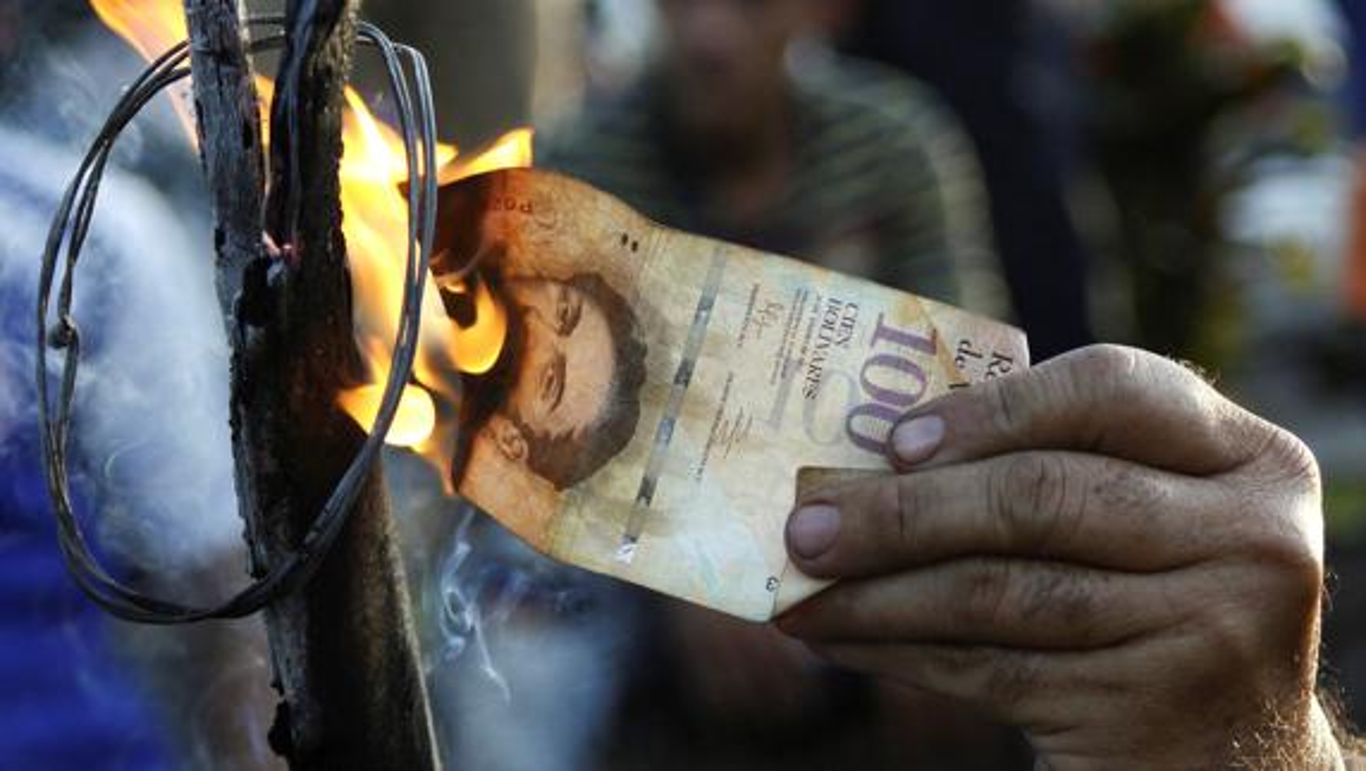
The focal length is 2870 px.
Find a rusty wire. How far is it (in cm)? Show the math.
Location: (70, 332)
Opposite edges: (108, 609), (361, 22)
Size in pixels = √((361 - 108)² + (609 - 22)²) = 639 px
Real size ≈ 13.3 cm
Distance = focal length · real size / size in pixels = 2870 · 13.3 / 639 = 59.7 cm
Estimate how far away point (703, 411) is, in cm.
64.8
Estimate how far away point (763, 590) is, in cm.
64.1
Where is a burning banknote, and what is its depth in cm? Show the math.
Location: (672, 385)
Opposite edges: (457, 332), (1020, 366)
Size in pixels = √((1020 - 457)² + (366 - 332)²) = 564 px
Real size ≈ 12.8 cm
Distance = focal length · real size / size in pixels = 2870 · 12.8 / 564 = 65.1 cm
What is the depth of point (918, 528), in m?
0.634
